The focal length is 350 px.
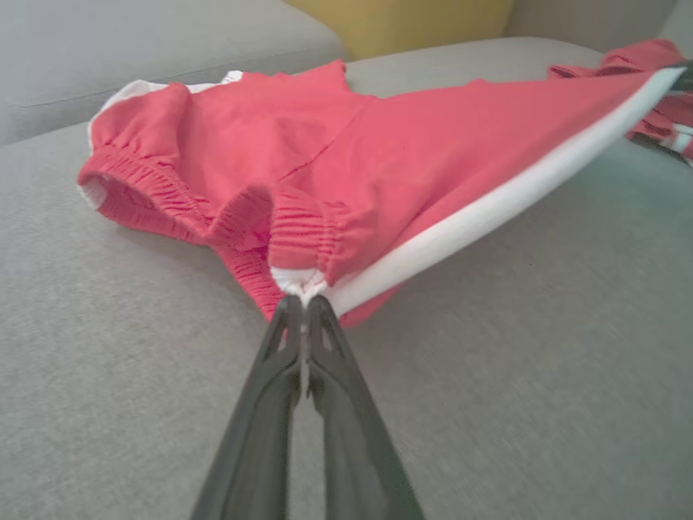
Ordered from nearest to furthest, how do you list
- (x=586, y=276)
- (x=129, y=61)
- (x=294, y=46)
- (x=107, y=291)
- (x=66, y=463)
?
(x=66, y=463) < (x=107, y=291) < (x=586, y=276) < (x=129, y=61) < (x=294, y=46)

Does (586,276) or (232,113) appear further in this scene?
(232,113)

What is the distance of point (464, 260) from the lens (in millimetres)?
215

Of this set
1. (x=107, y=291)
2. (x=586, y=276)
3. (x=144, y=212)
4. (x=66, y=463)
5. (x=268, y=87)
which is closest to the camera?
(x=66, y=463)

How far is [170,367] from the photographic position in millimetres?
149

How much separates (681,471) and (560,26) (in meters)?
0.782

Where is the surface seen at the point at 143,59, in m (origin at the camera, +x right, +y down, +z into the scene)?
(-0.275, -0.274, 0.454)

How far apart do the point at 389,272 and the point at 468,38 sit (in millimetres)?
724

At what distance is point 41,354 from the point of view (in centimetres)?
14.3

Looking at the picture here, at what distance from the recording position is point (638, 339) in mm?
205

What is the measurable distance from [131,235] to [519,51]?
1.843 feet

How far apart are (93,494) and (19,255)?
144 millimetres

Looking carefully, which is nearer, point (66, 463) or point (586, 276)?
point (66, 463)

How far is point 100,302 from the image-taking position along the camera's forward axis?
0.163 meters

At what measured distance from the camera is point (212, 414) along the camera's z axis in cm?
14.0

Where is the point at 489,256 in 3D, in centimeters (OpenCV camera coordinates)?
(8.4, -0.2, 22.0)

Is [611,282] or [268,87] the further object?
[268,87]

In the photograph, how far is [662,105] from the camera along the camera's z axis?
0.336 meters

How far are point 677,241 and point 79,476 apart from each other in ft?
1.224

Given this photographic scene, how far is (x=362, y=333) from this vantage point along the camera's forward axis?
0.175 m

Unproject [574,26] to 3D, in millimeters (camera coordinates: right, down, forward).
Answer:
(409, -419, 680)

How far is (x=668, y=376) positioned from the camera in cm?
19.7

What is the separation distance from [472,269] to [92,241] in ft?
0.726
